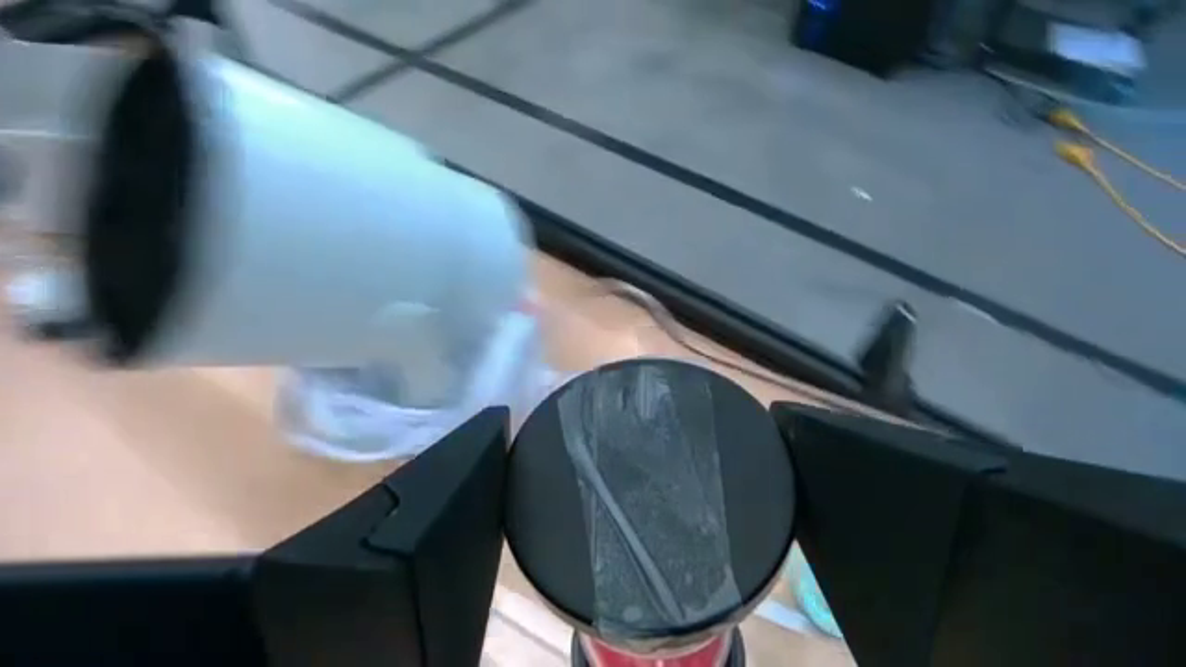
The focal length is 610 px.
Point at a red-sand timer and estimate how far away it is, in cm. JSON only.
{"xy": [649, 491], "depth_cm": 9.2}
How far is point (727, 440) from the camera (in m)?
0.10
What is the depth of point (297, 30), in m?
2.27
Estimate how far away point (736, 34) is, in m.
2.57
